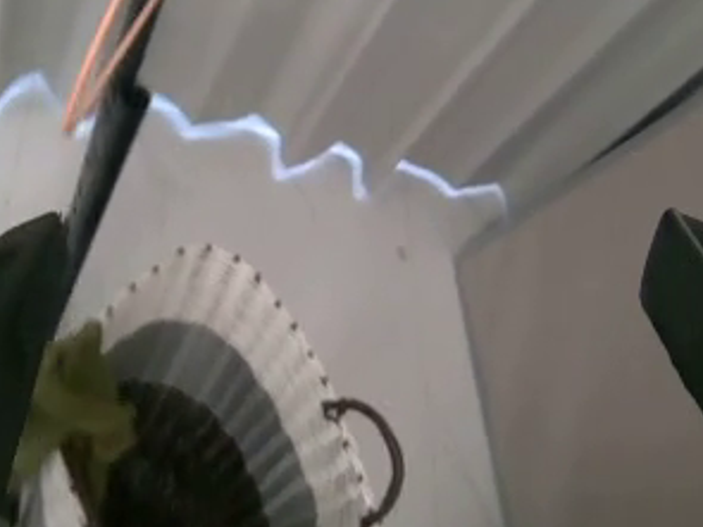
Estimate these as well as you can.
In camera coordinates, the surface at <310, 273> has a depth of 1.49 meters.
The 3D distance between the surface at <270, 366> and the surface at <382, 177> comes to 0.76 meters.
Of the surface at <270, 366> and the surface at <56, 196>, the camera is closer to the surface at <270, 366>.
